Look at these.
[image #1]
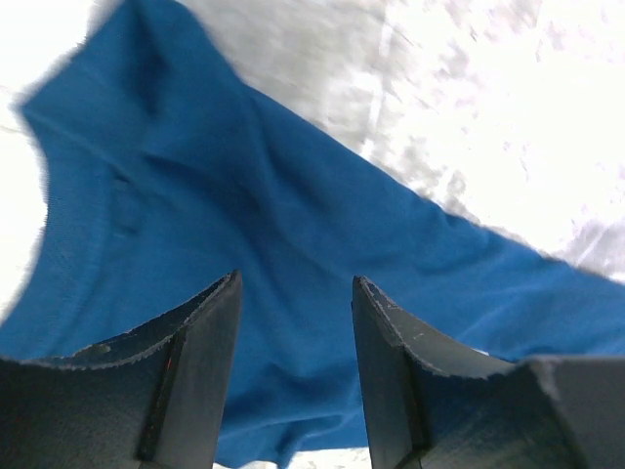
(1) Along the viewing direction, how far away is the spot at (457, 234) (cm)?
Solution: ~25.0 cm.
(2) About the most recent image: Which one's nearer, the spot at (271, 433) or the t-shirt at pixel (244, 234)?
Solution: The t-shirt at pixel (244, 234).
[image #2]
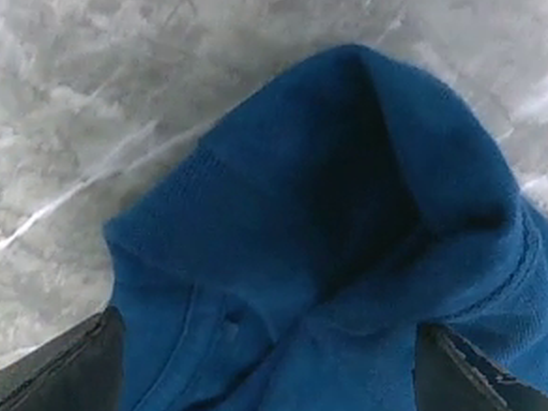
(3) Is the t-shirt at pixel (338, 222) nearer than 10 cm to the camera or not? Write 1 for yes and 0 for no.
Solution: 0
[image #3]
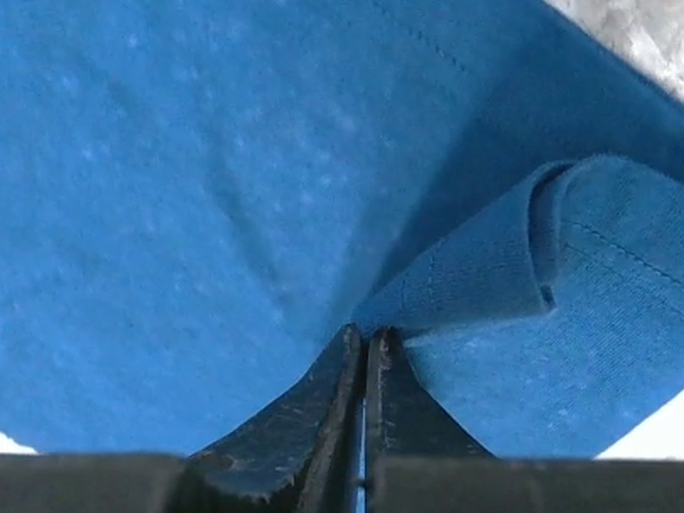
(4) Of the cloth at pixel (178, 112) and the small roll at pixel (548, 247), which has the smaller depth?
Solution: The small roll.
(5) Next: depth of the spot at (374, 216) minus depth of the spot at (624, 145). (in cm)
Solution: ~3.1 cm.
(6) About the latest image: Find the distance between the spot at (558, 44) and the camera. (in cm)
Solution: ~12.8 cm.
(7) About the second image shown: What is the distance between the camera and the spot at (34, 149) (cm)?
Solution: ~14.5 cm.
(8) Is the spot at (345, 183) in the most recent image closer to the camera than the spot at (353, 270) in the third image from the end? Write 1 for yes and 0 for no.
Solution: 1
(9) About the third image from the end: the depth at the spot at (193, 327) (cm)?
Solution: ~9.2 cm.
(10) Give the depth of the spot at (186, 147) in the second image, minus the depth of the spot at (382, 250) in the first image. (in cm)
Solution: -8.2 cm.
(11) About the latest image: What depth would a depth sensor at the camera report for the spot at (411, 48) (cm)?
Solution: ~13.7 cm.
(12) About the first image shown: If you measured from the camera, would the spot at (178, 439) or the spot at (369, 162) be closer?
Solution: The spot at (178, 439).
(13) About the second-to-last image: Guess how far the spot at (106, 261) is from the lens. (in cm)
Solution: ~16.3 cm.
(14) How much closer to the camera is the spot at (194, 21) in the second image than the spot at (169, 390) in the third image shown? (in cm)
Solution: 10.0 cm.
